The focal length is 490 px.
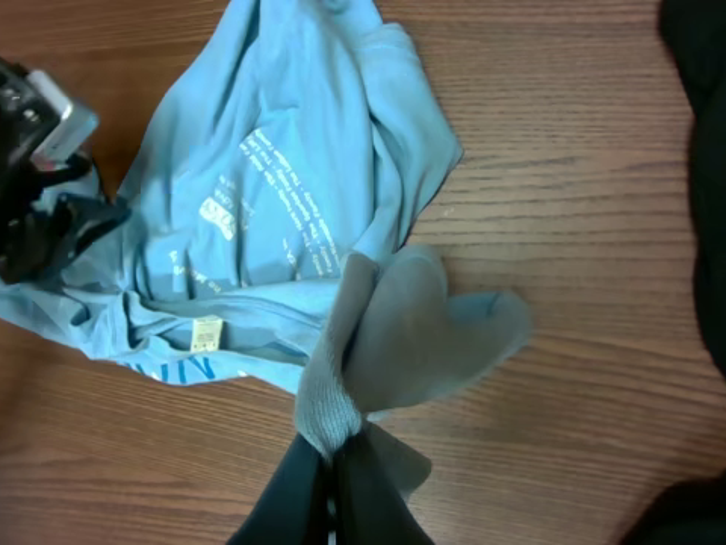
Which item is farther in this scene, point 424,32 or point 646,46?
point 424,32

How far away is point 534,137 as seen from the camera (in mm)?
345

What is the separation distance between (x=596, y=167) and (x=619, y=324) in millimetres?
106

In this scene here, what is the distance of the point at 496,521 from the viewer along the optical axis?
0.357 m

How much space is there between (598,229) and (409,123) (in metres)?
0.145

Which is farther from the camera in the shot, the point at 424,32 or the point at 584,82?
the point at 424,32

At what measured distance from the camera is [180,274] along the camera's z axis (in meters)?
0.399

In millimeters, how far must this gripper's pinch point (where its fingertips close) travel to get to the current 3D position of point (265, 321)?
279

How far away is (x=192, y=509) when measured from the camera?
0.416 m

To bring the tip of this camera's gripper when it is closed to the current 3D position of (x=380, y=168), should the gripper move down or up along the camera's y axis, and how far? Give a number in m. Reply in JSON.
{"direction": "up", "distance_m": 0.107}

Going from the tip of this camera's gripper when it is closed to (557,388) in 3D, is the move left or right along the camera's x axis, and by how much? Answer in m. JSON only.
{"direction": "right", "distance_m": 0.139}

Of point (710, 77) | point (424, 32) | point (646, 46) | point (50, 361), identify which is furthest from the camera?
point (50, 361)

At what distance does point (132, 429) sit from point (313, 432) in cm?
41.5

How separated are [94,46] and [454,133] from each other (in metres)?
0.338

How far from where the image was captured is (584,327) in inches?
13.41

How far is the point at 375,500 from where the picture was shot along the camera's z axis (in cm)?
6.3

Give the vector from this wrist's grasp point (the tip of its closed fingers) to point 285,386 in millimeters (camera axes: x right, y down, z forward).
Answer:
(-54, 53, 280)

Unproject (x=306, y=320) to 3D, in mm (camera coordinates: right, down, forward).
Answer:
(-43, 35, 362)

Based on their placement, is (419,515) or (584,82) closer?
(584,82)

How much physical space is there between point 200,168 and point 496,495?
0.342 metres

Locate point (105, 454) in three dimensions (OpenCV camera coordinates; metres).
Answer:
(-0.239, 0.169, 0.436)

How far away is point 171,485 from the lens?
1.379 feet

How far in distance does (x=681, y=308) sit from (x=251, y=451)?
13.00 inches

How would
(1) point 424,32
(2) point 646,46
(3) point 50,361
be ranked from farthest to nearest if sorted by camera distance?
(3) point 50,361, (1) point 424,32, (2) point 646,46

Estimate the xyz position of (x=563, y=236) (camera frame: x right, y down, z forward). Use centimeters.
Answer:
(13.5, -2.4, 34.2)

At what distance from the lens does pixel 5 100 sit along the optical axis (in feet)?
0.886

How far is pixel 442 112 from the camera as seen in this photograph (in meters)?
0.359
